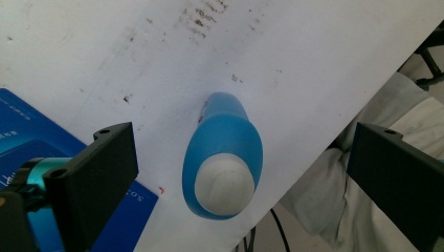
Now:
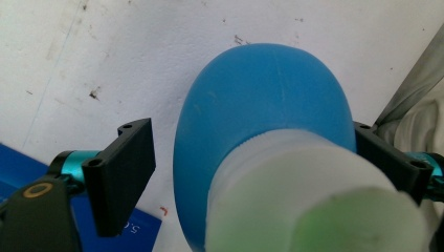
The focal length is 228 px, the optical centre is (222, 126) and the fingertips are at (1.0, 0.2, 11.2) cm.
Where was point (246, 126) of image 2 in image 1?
[215, 149]
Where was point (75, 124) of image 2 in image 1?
[109, 117]
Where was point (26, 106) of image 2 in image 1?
[77, 99]
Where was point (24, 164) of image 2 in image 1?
[69, 140]
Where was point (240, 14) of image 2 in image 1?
[238, 60]
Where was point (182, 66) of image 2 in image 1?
[192, 90]
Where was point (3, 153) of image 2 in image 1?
[56, 129]
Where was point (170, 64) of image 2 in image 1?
[184, 87]
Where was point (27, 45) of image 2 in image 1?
[87, 58]
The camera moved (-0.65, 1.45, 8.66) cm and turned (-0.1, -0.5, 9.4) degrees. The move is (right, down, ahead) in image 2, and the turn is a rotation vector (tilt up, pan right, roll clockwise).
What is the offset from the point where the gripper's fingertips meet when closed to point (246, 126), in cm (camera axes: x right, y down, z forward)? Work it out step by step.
Match in image 1: (215, 149)
Lens distortion: small, but there's too little parallax to triangulate reliably
Estimated depth ~ 6.3 cm
Right of the camera = (x - centre x) * depth / focal length = (246 - 222) * 6.3 / 228 = 0.7 cm
Down from the camera = (y - centre y) * depth / focal length = (126 - 126) * 6.3 / 228 = 0.0 cm
From the fingertips = (right, down, depth) - fingertips = (0.7, 0.0, 6.3) - (1.0, 0.2, 11.2) = (-0.3, -0.2, -4.9) cm
Between the fingers? maybe
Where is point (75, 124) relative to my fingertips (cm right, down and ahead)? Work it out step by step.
Match in image 1: (109, 117)
Lens distortion: small
With the camera's turn undone = (109, 117) rotated by (0.1, 0.5, -9.4) degrees = (111, 135)
Disparity in x = 111 - 75 = 36 px
Pixels from centre = 111 - 222 = -111 px
Depth = (focal length * move right - pixels from centre * move ahead) / disparity = (228 * (-0.65) - (-111) * 8.66) / 36 = (-148.2 - (-961.26)) / 36 = 813.06 / 36 = 22.6 cm
Right of the camera = (x - centre x) * depth / focal length = (75 - 222) * 22.6 / 228 = -14.6 cm
Down from the camera = (y - centre y) * depth / focal length = (124 - 126) * 22.6 / 228 = -0.2 cm
From the fingertips = (right, down, depth) - fingertips = (-14.6, -0.2, 22.6) - (1.0, 0.2, 11.2) = (-15.6, -0.4, 11.4) cm
Between the fingers? no
